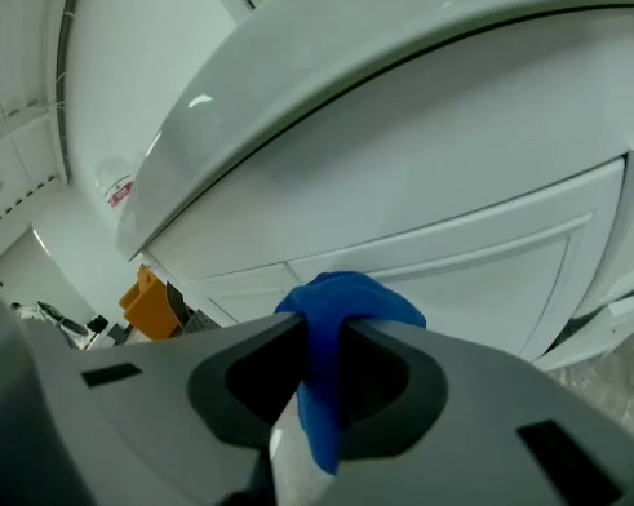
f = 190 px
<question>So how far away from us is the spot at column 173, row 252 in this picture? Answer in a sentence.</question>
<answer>The depth of the spot at column 173, row 252 is 10.3 inches.</answer>
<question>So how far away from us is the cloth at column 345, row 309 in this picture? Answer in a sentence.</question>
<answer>The depth of the cloth at column 345, row 309 is 4.2 inches.</answer>
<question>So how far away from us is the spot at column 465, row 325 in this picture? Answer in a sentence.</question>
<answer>The depth of the spot at column 465, row 325 is 7.7 inches.</answer>
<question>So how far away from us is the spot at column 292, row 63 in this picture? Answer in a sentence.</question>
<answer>The depth of the spot at column 292, row 63 is 2.2 inches.</answer>
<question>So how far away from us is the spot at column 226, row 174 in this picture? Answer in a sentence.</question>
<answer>The depth of the spot at column 226, row 174 is 5.2 inches.</answer>
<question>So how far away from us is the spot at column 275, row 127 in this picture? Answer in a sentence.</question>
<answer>The depth of the spot at column 275, row 127 is 3.3 inches.</answer>
